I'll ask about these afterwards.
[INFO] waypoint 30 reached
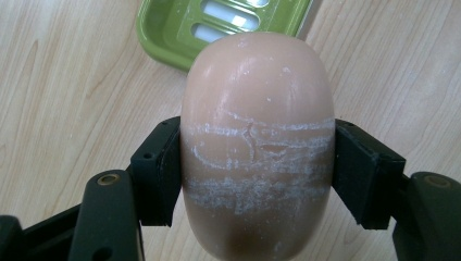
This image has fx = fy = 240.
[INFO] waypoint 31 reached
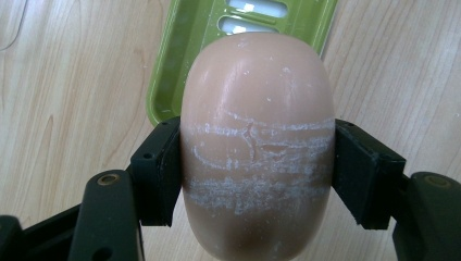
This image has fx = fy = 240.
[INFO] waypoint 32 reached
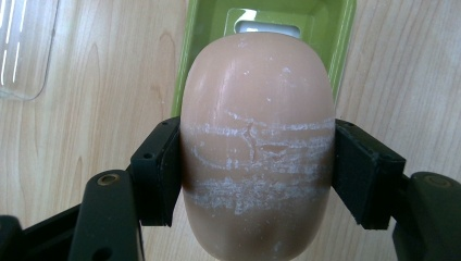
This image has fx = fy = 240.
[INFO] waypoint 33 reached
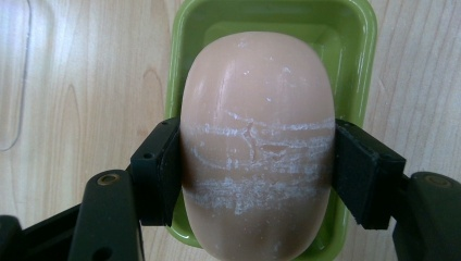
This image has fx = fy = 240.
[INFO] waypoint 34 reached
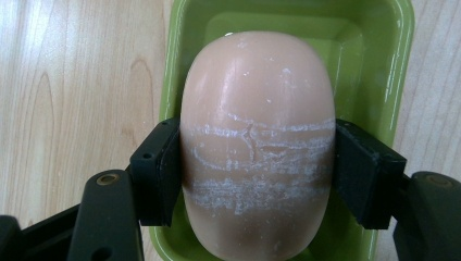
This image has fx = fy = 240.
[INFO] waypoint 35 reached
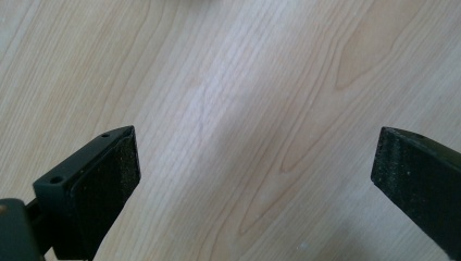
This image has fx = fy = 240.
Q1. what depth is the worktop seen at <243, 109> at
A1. In this image, the depth of the worktop seen at <243, 109> is roughly 14.6cm.

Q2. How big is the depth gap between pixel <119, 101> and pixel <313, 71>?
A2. Subtracting the depth of pixel <313, 71> from that of pixel <119, 101> gives 2.3cm.

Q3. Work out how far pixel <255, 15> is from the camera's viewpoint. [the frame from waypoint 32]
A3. The estimated depth of pixel <255, 15> from the camera is 14.7cm.

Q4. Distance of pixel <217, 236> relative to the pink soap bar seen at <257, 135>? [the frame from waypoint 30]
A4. The 3D distance between the pink soap bar seen at <257, 135> and pixel <217, 236> comes to 3.4cm.

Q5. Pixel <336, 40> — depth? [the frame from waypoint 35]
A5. The distance from the camera to pixel <336, 40> is 13.3cm.

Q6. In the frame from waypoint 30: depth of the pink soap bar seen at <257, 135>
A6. The distance from the camera to the pink soap bar seen at <257, 135> is 6.4cm.

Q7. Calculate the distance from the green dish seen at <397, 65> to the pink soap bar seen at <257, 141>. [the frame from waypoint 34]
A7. Measured in 3D, the distance from the green dish seen at <397, 65> to the pink soap bar seen at <257, 141> is 5.9cm.

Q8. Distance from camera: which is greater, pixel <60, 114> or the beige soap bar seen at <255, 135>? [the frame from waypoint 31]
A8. As for pixel <60, 114> and the beige soap bar seen at <255, 135>, the farther away is pixel <60, 114>.

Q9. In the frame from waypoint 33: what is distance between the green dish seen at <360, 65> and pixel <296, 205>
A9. The distance of the green dish seen at <360, 65> from pixel <296, 205> is about 6.6cm.

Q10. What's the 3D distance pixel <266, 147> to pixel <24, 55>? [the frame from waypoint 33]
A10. Pixel <266, 147> and pixel <24, 55> are 20.7cm apart.

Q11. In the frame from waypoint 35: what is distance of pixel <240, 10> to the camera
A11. The distance between the camera and pixel <240, 10> comes out to 14.1cm.

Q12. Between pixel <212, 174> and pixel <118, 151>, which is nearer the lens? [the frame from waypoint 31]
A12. Between pixel <118, 151> and pixel <212, 174>, the one more in the foreground is pixel <212, 174>.

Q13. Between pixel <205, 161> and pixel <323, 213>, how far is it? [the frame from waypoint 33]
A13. Measured point to point, pixel <323, 213> and pixel <205, 161> are 4.5cm apart.

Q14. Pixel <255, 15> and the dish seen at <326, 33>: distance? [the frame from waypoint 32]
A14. The vector from pixel <255, 15> to the dish seen at <326, 33> has a length of 4.4cm.

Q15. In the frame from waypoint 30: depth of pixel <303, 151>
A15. The range from the camera to pixel <303, 151> is 6.8cm.

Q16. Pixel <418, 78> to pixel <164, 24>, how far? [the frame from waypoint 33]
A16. Measured in 3D, the distance from pixel <418, 78> to pixel <164, 24> is 15.0cm.

